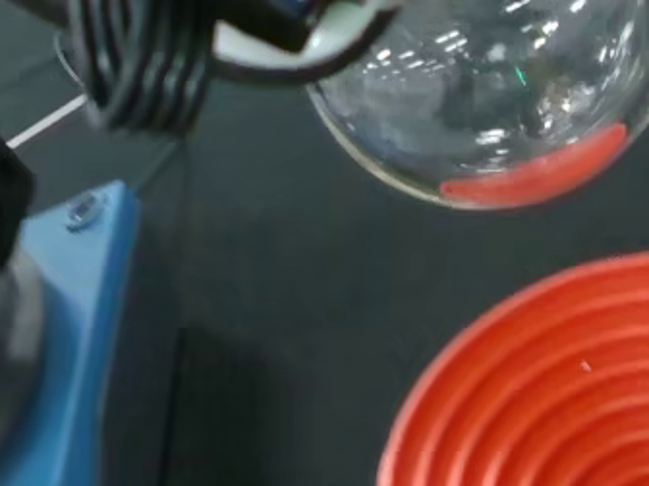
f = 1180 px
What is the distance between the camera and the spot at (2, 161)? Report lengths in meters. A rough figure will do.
Estimated at 0.26 m.
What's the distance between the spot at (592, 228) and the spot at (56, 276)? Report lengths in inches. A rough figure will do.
Estimated: 6 in.
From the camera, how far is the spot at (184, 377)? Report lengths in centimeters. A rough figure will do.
I'd estimate 37 cm.
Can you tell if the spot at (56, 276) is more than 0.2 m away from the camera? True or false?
true
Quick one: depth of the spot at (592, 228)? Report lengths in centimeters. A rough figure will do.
About 34 cm from the camera.
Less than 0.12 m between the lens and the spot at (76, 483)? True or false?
false
